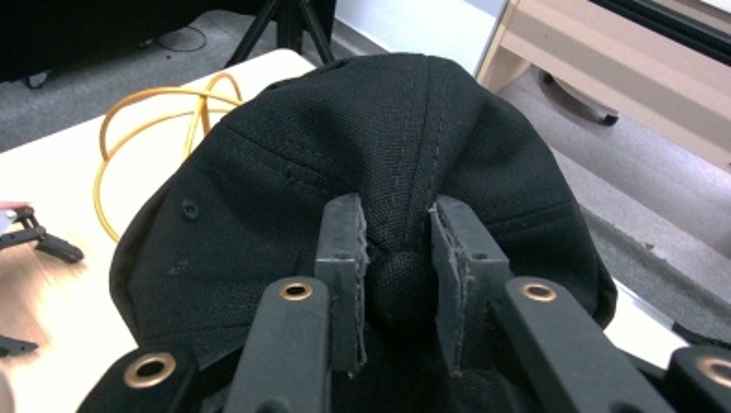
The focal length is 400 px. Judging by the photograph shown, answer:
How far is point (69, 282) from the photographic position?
1.359 feet

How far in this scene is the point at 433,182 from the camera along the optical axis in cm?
11.4

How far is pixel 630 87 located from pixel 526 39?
0.355m

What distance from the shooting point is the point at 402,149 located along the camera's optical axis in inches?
4.56

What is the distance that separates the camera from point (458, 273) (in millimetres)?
81

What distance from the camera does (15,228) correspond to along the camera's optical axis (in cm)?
40.9

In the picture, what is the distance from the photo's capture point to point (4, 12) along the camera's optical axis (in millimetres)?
1158

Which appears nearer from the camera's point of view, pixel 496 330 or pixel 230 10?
pixel 496 330

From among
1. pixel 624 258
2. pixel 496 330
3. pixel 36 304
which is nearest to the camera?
pixel 496 330

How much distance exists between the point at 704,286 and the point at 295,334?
1.698 meters

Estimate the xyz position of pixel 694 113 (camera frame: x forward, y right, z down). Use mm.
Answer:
(1146, 938, -264)

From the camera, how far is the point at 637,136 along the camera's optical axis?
1760 millimetres

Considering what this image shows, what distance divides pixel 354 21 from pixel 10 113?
1.330m

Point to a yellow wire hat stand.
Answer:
[152, 106]

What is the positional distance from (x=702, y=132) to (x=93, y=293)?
1.487 m

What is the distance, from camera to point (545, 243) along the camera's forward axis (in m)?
0.127

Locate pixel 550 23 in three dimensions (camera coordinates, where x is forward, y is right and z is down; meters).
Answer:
(1.270, 0.588, -0.582)

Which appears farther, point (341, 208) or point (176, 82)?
point (176, 82)
